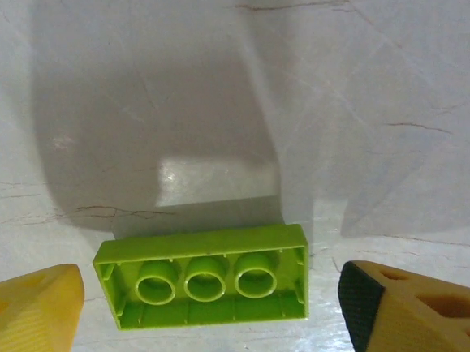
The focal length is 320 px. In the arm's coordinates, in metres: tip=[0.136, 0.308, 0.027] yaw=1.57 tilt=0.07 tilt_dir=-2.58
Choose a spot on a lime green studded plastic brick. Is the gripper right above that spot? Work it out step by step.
Lime green studded plastic brick: pixel (229, 276)
Going straight down, the gripper lands at: (211, 269)
Error right in the picture ≈ 0.005 m
Error up in the picture ≈ -0.006 m
Picture right, in the arm's axes = (cos(yaw), sin(yaw)) = (cos(1.57), sin(1.57)) = (0.001, 1.000)
Picture up, in the arm's axes = (-sin(yaw), cos(yaw)) = (-1.000, 0.001)
Move = error right · picture right + error up · picture up = 0.005 · (0.001, 1.000) + (-0.006) · (-1.000, 0.001) = (0.006, 0.005) m
Goal = tip + move = (0.136, 0.308) + (0.006, 0.005) = (0.142, 0.313) m
Length of the move = √(0.006² + 0.005²) = 0.008 m
Lined up (within 0.02 m)? 0.008 < 0.02, so yes
